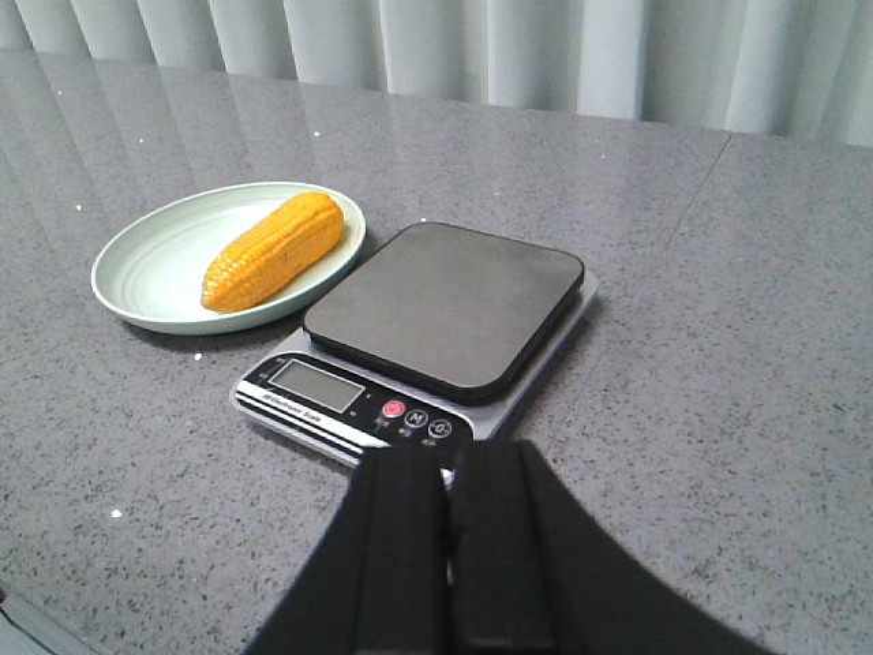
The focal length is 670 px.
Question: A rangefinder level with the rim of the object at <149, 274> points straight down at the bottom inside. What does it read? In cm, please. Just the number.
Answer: 2.4

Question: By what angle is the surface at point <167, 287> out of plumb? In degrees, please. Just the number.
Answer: 86

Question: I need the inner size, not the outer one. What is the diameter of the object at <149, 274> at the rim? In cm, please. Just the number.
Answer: 19.3

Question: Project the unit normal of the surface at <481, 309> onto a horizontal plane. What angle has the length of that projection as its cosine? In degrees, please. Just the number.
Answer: 89

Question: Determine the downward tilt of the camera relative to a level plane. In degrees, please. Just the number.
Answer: 37

